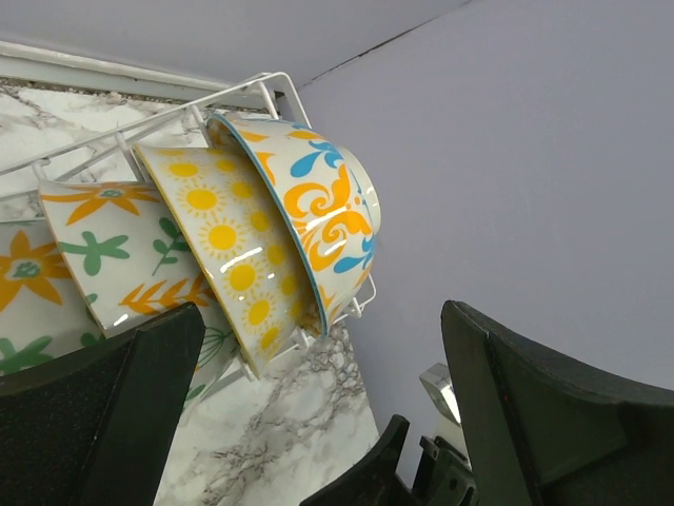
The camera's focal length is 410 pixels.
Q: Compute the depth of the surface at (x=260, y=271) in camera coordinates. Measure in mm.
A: 158 millimeters
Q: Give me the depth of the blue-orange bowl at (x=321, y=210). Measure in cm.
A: 16.6 centimeters
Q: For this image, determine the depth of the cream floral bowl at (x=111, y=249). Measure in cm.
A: 14.0 centimeters
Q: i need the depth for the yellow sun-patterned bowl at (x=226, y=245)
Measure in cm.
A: 15.1 centimeters
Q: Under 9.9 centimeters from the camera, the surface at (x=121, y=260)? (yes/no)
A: no
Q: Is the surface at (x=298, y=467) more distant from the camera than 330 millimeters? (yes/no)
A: yes
